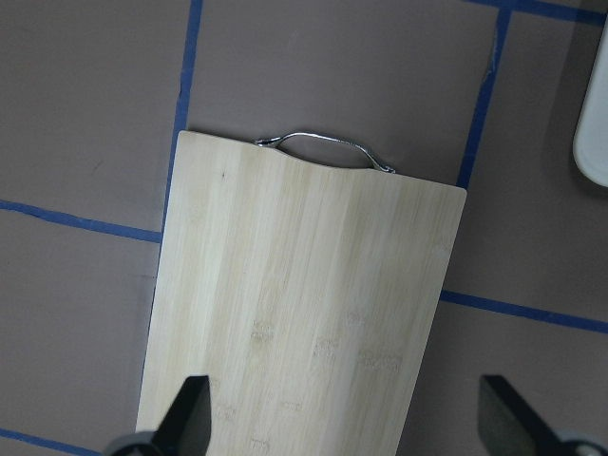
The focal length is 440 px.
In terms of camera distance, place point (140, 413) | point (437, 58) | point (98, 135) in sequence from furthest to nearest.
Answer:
point (140, 413) > point (98, 135) > point (437, 58)

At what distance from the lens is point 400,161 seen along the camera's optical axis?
0.365m

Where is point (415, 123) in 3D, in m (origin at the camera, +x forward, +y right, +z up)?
(0.359, 0.089, 0.086)

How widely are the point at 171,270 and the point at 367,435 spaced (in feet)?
0.752

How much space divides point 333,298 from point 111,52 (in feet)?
0.917

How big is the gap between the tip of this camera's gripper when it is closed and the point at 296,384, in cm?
24.8

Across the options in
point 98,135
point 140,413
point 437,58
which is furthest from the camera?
point 140,413

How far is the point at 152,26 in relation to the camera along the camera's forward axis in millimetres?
362

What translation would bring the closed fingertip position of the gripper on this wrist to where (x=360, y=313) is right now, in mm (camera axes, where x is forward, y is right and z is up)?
(218, 34, -15)

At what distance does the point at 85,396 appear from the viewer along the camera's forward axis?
0.429 m

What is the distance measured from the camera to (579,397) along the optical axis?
0.388 metres

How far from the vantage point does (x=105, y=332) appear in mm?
415

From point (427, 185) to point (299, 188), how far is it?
103mm

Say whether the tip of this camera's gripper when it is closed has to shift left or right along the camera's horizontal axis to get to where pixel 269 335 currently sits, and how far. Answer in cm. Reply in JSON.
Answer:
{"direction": "left", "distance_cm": 4.5}

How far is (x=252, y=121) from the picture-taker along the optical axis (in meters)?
0.369

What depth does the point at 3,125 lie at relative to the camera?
0.387 m

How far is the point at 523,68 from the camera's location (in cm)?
34.6

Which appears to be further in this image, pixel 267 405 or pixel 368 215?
pixel 267 405

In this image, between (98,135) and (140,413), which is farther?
(140,413)

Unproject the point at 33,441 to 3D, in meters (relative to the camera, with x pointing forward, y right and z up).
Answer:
(0.444, -0.276, -0.215)

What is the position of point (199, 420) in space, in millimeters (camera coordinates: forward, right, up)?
(132, -32, -57)

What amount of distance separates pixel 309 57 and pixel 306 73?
1.3 cm

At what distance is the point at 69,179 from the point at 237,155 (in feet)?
0.515

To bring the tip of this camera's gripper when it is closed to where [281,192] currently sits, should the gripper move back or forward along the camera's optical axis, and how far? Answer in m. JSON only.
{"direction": "forward", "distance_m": 0.205}

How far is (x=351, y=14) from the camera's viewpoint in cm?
34.9

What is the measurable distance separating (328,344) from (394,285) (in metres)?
0.078

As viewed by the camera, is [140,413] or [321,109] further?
[140,413]
